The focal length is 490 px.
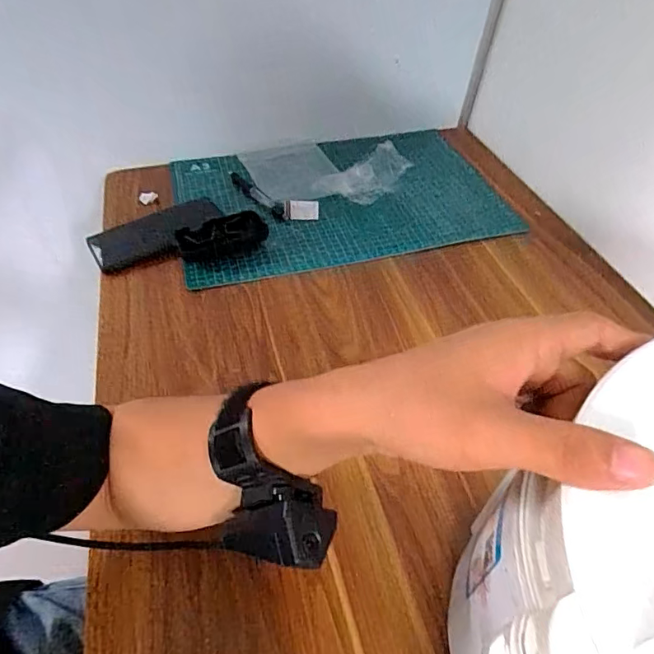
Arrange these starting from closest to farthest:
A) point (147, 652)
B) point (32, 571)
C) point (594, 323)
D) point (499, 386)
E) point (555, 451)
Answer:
1. point (555, 451)
2. point (499, 386)
3. point (594, 323)
4. point (147, 652)
5. point (32, 571)

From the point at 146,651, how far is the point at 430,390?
0.919 ft

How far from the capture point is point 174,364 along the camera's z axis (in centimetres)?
49.5

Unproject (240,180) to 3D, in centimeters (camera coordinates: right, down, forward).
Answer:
(-12.6, -21.3, 70.7)

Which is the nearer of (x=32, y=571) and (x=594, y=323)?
(x=594, y=323)

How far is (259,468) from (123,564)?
0.173 meters

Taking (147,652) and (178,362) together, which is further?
(178,362)

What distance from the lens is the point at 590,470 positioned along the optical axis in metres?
0.168

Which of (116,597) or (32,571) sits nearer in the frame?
(116,597)

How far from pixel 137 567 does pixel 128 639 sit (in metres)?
0.044

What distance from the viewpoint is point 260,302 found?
1.782ft

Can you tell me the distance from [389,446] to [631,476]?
8.6cm

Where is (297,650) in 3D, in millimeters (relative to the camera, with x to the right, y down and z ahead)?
(-19, 215, 323)

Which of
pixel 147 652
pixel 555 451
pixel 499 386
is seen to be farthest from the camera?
pixel 147 652

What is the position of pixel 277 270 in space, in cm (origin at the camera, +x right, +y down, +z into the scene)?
(-5.8, -6.7, 58.0)

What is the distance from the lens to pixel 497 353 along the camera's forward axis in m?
0.199

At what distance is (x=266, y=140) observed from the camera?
76.1 cm

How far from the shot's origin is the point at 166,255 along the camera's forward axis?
585 millimetres

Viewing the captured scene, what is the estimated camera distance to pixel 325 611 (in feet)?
1.102

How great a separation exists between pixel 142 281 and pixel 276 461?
0.377 meters

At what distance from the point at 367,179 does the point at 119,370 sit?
0.399 metres

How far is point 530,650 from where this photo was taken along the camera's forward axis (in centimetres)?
17.6

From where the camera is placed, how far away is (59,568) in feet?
1.651
